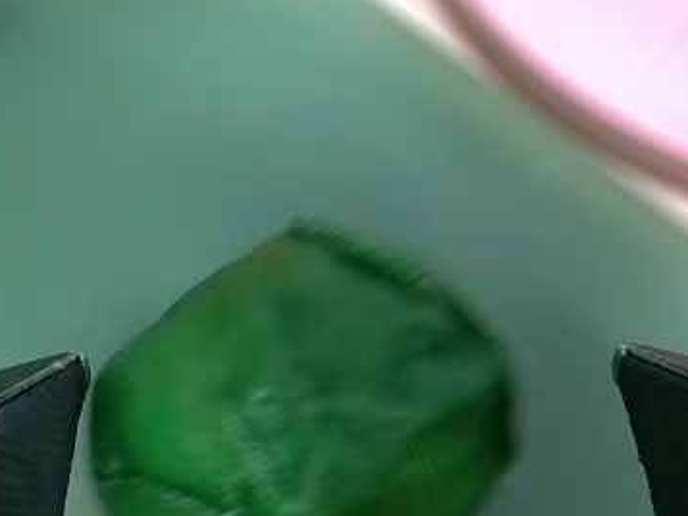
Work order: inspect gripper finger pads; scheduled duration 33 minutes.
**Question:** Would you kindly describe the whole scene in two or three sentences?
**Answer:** A glossy, wrinkled green object sits on a muted teal-green surface, with dark gripper fingers at the left and right edges. Part of a pale pink item with a curved, darker pink rim shows in the top right corner. The picture is rather blurry.

**Question:** From where this photo was taken, how far away is the point at (436, 332)?
**Answer:** 10.3 centimetres.

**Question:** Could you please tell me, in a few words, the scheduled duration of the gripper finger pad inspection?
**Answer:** 33 minutes

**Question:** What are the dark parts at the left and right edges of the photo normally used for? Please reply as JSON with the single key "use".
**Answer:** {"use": "gripping and holding objects"}

**Question:** Which is the far one, the point at (303, 424) or the point at (478, 131)?
**Answer:** The point at (478, 131).

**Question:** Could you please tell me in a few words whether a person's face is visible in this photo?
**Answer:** No, no face is visible.

**Question:** How far is the point at (303, 424) from the point at (195, 482)?
**Answer:** 1.4 centimetres.

